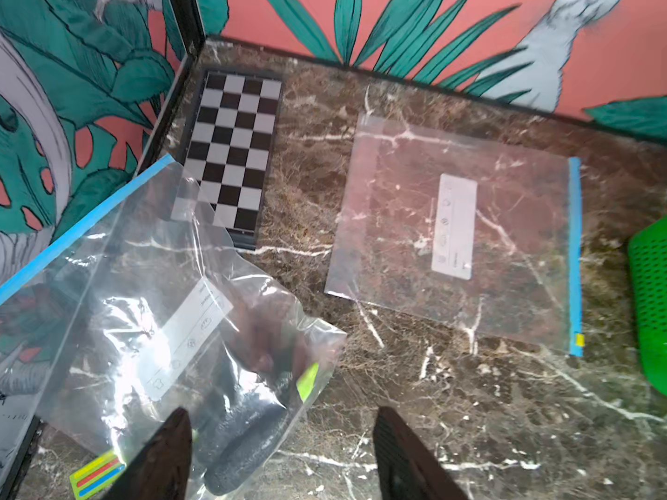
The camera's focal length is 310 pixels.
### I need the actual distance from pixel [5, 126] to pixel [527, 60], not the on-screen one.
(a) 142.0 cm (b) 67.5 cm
b

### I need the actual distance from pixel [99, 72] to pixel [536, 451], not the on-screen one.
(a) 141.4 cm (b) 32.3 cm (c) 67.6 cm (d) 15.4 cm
c

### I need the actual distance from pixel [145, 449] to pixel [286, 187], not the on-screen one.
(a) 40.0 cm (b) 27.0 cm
a

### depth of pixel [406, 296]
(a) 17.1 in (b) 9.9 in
a

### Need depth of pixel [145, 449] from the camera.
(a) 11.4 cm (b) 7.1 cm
b

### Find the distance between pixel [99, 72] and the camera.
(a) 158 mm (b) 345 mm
b

